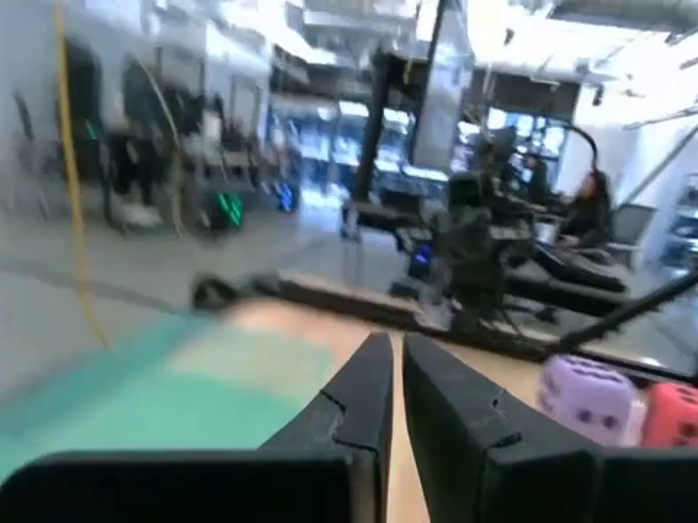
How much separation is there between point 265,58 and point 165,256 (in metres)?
2.537

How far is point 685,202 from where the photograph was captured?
12.611 feet

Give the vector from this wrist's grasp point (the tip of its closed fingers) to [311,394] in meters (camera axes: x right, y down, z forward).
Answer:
(-0.049, 0.116, 0.371)

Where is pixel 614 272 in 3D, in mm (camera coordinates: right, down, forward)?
(648, 27, 1139)

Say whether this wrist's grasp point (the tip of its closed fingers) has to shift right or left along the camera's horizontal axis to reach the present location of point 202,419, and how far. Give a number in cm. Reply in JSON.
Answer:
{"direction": "left", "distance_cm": 14.8}

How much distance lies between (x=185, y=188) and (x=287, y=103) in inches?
57.86

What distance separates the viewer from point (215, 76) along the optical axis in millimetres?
4973

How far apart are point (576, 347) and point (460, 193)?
326mm

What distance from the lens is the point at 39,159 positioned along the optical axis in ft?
14.859

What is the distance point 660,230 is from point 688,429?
417.0 centimetres

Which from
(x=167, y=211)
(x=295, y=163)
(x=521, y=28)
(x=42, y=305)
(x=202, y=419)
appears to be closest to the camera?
(x=202, y=419)

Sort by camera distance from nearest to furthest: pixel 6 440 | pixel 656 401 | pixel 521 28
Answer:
pixel 6 440 < pixel 656 401 < pixel 521 28

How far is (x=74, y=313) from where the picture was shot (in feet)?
8.666

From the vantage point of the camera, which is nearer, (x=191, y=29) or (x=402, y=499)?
(x=402, y=499)

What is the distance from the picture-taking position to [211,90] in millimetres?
4986

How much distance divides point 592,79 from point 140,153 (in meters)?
4.458

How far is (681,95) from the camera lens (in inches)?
165.38

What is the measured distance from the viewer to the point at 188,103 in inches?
192.39

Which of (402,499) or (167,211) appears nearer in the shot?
(402,499)

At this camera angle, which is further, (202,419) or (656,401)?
(656,401)

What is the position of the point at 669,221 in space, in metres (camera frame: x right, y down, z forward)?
(2.689, -0.335, 3.900)

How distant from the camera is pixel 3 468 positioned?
0.912 feet

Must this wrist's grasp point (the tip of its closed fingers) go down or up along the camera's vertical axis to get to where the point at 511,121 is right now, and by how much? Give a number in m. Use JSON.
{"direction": "up", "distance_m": 1.385}

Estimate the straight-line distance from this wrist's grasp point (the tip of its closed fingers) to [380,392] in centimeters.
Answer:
3.4

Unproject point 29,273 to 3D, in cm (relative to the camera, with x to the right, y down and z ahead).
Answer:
(-210.1, 8.2, 308.7)

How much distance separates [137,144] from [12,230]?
4.510ft

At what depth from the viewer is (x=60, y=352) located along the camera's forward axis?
218.7 cm
